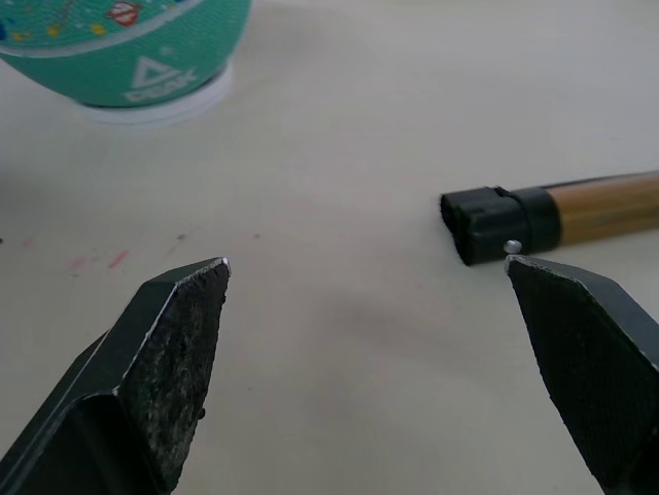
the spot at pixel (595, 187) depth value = 18.0 centimetres
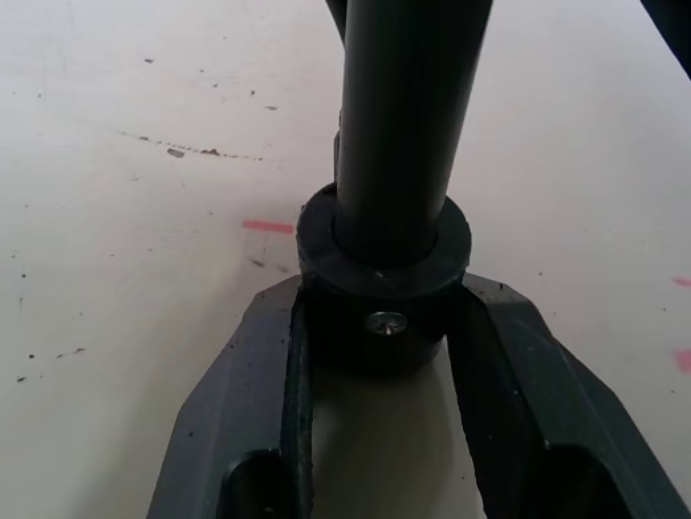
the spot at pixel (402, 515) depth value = 8.6 centimetres
